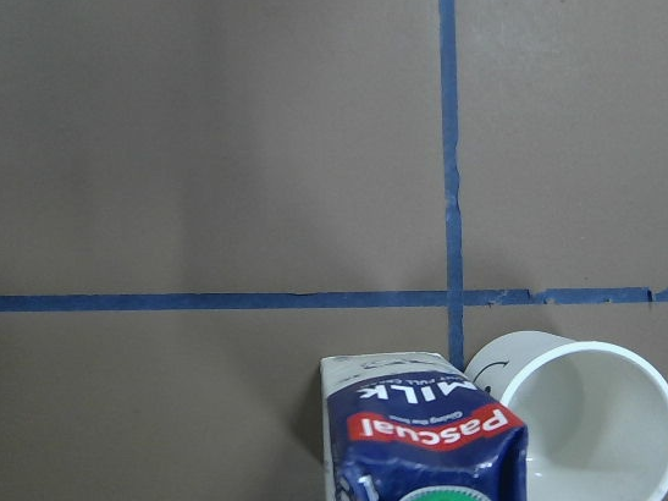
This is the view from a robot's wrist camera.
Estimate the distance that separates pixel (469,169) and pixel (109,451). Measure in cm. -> 27.9 centimetres
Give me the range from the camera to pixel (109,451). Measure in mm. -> 342 millimetres
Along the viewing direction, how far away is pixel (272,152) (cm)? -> 35.0 centimetres
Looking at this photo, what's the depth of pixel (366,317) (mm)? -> 348 millimetres
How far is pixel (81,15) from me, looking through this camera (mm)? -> 349 millimetres
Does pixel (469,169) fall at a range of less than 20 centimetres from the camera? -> no
